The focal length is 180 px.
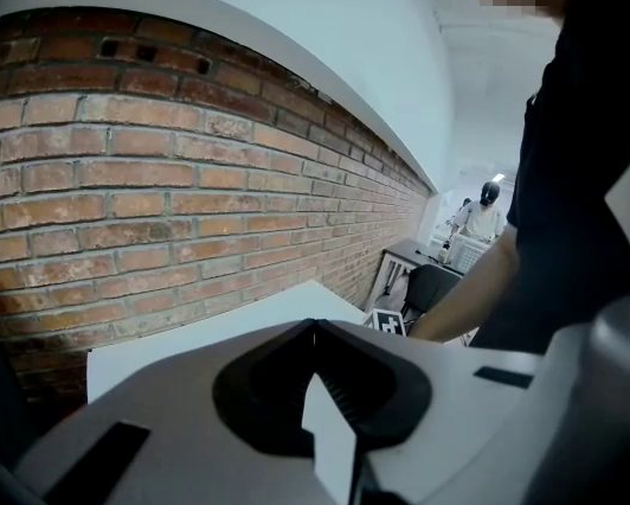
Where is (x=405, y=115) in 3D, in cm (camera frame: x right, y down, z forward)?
(41.1, -59.6, 61.3)

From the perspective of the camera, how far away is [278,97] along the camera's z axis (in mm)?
357

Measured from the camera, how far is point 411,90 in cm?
57.9

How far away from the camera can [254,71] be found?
28.1 centimetres

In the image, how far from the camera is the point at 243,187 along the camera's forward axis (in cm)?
40.7

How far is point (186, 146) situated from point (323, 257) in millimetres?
661

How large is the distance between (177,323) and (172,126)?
0.48 metres

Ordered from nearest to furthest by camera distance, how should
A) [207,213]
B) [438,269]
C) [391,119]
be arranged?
[207,213] < [391,119] < [438,269]

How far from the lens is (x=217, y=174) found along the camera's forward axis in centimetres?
34.7

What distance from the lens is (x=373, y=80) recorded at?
380 millimetres

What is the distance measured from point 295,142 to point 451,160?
2.90m

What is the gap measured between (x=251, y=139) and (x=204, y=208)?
0.659 feet

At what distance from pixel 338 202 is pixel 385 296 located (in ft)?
6.16

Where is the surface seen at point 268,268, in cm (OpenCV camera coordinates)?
(-15.4, 5.4, 58.1)

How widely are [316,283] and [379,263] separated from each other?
37.06 inches

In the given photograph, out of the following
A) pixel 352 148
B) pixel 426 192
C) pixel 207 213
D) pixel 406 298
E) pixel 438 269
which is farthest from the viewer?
pixel 426 192

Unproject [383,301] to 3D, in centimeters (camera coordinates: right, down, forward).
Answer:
(83.6, 61.4, 212.3)

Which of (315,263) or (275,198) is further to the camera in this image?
(315,263)

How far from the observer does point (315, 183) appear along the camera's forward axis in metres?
0.59

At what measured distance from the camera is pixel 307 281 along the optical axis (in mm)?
782

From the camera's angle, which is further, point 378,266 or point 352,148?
point 378,266

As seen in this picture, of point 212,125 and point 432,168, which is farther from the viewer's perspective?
point 432,168

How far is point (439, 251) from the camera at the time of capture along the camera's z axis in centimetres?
142.2
